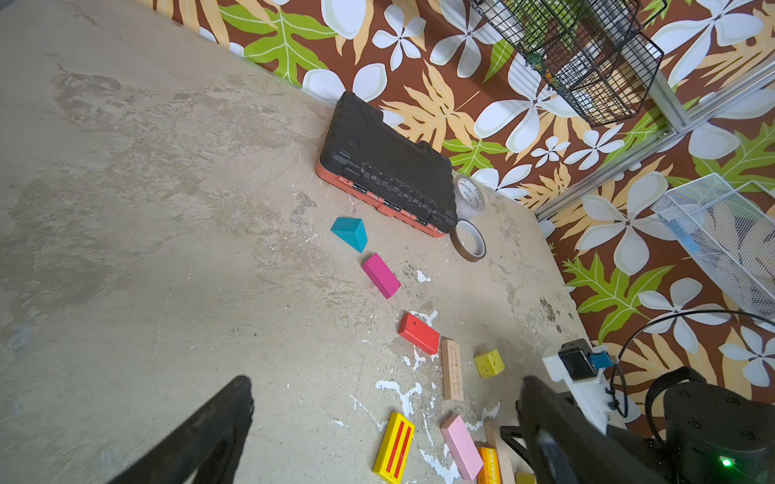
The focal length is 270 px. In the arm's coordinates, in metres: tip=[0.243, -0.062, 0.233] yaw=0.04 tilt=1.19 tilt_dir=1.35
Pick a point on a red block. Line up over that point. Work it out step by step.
Red block: at (418, 333)
Where the gripper would land: (247, 436)
Offset right in the picture ≈ 0.192 m
Offset up in the picture ≈ 0.115 m
Picture right, in the arm's axes = (cos(yaw), sin(yaw)) = (cos(0.04), sin(0.04)) = (0.999, 0.040)
Picture up, in the arm's axes = (-sin(yaw), cos(yaw)) = (-0.040, 0.999)
Move = offset right × picture right + offset up × picture up = 0.192 × (0.999, 0.040) + 0.115 × (-0.040, 0.999) = (0.187, 0.123) m
Target = tip + move = (0.243, -0.062) + (0.187, 0.123) = (0.430, 0.061) m
Distance to move = √(0.187² + 0.123²) = 0.224 m
Lined up already (within 0.02 m)? 0.224 ≥ 0.02, so no
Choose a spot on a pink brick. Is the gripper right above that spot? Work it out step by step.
Pink brick: at (380, 274)
Where the gripper would land: (247, 436)
Offset right in the picture ≈ 0.128 m
Offset up in the picture ≈ 0.184 m
Picture right, in the arm's axes = (cos(yaw), sin(yaw)) = (cos(0.04), sin(0.04)) = (0.999, 0.040)
Picture up, in the arm's axes = (-sin(yaw), cos(yaw)) = (-0.040, 0.999)
Move = offset right × picture right + offset up × picture up = 0.128 × (0.999, 0.040) + 0.184 × (-0.040, 0.999) = (0.121, 0.189) m
Target = tip + move = (0.243, -0.062) + (0.121, 0.189) = (0.364, 0.127) m
Distance to move = √(0.121² + 0.189²) = 0.224 m
Lined up (within 0.02 m)? 0.224 ≥ 0.02, so no
